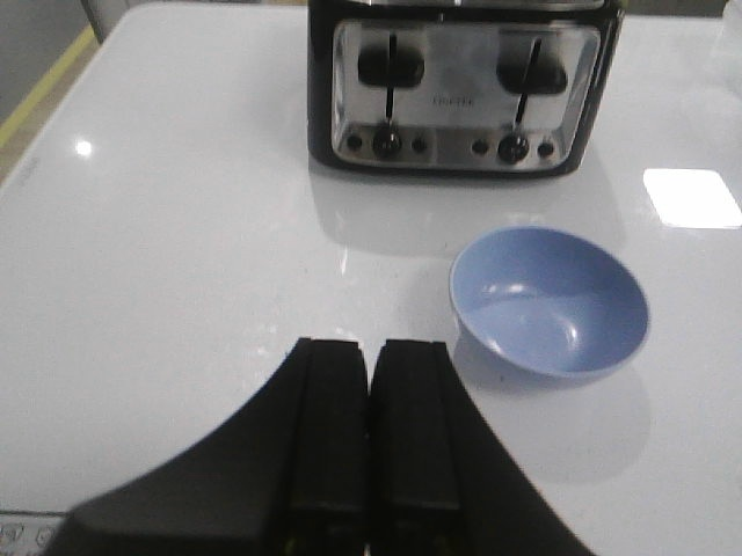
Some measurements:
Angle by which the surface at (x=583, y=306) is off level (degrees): 49
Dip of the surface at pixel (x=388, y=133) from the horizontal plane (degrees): 56
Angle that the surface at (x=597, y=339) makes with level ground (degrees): 59
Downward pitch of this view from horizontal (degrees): 49
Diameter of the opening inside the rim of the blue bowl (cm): 12.5
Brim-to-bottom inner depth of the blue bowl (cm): 5.2
